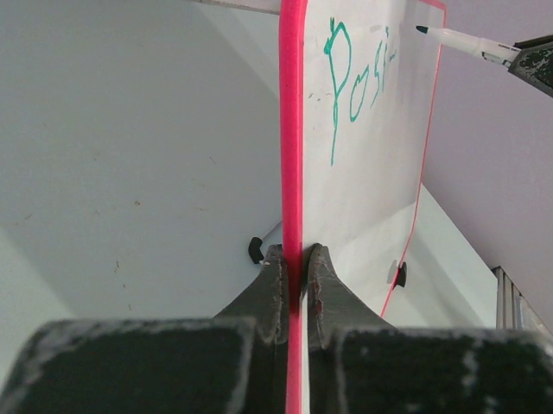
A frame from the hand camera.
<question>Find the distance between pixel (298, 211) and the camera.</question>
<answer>12.4 cm</answer>
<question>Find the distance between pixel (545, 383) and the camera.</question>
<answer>3.0 cm</answer>
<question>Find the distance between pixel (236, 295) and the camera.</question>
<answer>31.5 cm</answer>
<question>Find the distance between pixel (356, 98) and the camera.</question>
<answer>16.0 cm</answer>
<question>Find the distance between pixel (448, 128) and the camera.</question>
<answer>73.4 cm</answer>
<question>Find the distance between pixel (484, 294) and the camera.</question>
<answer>64.7 cm</answer>
